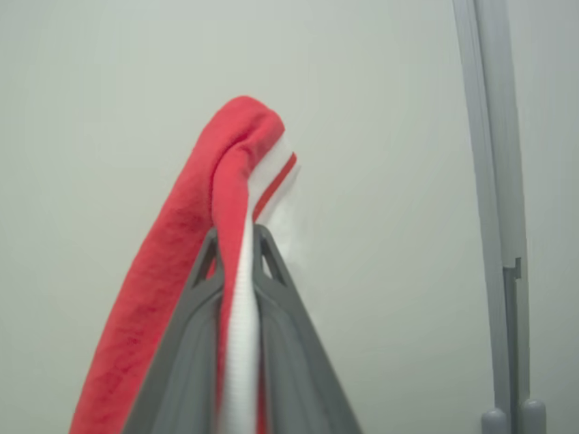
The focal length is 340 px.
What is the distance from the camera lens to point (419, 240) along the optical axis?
540 millimetres

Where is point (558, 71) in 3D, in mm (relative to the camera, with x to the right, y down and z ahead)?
(379, -205, 502)

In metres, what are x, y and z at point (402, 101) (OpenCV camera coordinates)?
(0.161, -0.166, 0.503)

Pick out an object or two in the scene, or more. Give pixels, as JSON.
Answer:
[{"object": "red-and-white garment", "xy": [151, 297]}]

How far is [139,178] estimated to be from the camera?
501mm

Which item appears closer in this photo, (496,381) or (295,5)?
(295,5)

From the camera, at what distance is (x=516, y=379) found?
1.965ft

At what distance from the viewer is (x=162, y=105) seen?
0.481 metres

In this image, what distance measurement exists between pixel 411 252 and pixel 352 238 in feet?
0.306

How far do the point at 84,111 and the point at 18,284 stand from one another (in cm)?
32.7

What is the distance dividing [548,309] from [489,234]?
16.3 cm

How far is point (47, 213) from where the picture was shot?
19.78 inches

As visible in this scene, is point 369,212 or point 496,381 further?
point 496,381

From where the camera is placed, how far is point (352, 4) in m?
0.473

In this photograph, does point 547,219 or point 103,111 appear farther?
point 547,219

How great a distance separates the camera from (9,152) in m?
0.477

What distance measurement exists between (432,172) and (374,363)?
0.321m

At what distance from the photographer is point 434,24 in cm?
48.5
